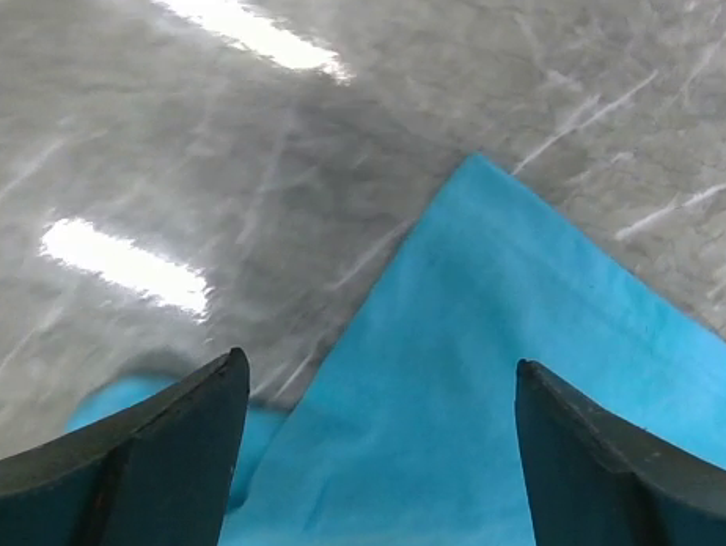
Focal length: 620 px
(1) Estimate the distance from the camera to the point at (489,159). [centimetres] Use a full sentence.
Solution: From where the picture was taken, the point at (489,159) is about 20.6cm away.
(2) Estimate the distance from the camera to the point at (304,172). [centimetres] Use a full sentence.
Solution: From where the picture was taken, the point at (304,172) is about 20.1cm away.
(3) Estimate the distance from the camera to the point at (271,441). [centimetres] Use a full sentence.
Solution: From where the picture was taken, the point at (271,441) is about 21.5cm away.
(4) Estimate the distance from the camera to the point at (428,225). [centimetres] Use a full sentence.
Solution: From where the picture was taken, the point at (428,225) is about 20.9cm away.
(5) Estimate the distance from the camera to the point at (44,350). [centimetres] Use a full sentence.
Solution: From where the picture was taken, the point at (44,350) is about 20.6cm away.
